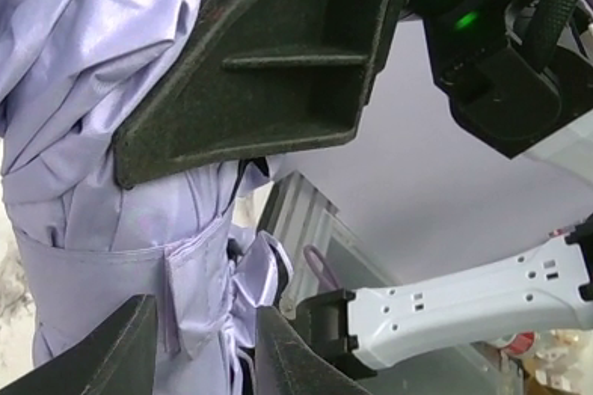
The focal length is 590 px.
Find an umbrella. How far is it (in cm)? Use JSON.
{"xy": [56, 48], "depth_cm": 11.8}
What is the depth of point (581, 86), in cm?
26.1
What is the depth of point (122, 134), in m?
0.124
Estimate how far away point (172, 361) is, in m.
0.161
